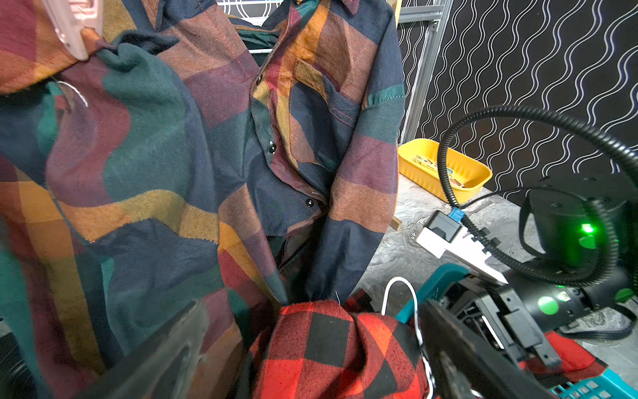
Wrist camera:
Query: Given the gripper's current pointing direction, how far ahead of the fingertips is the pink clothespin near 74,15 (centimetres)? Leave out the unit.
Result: 8
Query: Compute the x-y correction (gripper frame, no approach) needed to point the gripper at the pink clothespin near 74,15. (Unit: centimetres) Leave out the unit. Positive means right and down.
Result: [-13, -11]
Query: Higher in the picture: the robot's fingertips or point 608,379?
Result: the robot's fingertips
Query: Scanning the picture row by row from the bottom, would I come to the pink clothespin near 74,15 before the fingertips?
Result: no
